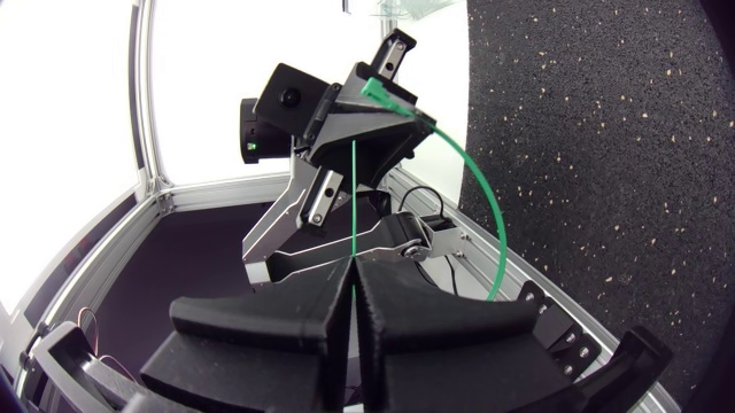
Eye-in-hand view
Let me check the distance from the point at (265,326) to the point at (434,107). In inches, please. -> 23.2 in
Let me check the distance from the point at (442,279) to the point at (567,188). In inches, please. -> 16.4 in
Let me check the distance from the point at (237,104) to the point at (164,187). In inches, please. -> 13.6 in
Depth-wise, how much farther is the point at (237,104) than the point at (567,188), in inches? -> 16.8 in
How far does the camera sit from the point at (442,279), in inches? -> 23.5 in
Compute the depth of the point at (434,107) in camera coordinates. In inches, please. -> 21.7 in
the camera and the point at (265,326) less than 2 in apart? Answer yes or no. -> yes
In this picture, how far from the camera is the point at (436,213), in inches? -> 20.6 in
